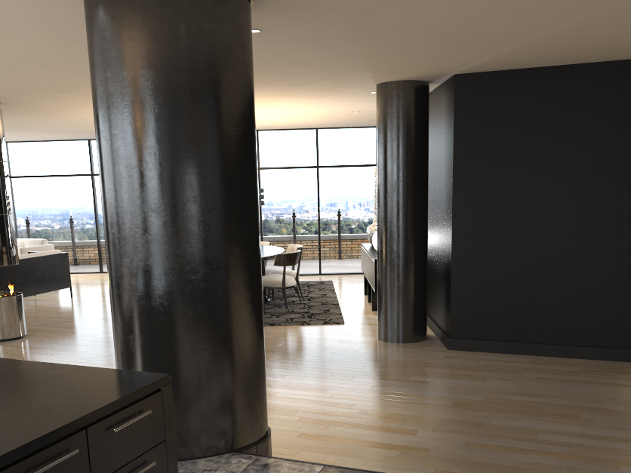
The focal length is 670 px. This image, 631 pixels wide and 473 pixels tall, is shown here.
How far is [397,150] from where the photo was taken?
278 inches

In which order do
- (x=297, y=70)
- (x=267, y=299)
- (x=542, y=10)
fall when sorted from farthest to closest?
(x=267, y=299), (x=297, y=70), (x=542, y=10)

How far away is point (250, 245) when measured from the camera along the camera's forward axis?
12.5 ft

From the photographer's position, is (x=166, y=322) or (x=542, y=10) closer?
(x=166, y=322)

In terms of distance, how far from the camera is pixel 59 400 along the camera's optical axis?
212cm

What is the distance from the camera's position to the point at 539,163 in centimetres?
644

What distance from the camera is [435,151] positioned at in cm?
767

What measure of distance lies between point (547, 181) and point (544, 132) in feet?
1.48

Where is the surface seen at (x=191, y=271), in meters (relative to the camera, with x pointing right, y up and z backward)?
(-0.67, -0.19, -3.59)

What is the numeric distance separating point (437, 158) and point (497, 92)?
117 centimetres

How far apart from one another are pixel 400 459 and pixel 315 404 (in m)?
1.24

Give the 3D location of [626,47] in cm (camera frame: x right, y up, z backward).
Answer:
(248, 149, -557)

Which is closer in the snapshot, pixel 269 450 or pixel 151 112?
pixel 151 112

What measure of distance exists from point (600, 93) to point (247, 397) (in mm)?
4396

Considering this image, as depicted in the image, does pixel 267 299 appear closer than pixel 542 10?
No

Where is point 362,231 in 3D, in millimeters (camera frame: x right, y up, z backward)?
(896, 91, -12804)

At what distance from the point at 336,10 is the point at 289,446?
2759 millimetres

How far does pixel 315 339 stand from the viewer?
7475 millimetres

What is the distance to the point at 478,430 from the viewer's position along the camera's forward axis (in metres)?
4.59

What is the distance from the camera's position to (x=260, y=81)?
22.2ft

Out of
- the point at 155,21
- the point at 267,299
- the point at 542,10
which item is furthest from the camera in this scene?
the point at 267,299

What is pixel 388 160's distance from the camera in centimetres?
712

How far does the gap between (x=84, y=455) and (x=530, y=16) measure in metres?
3.82
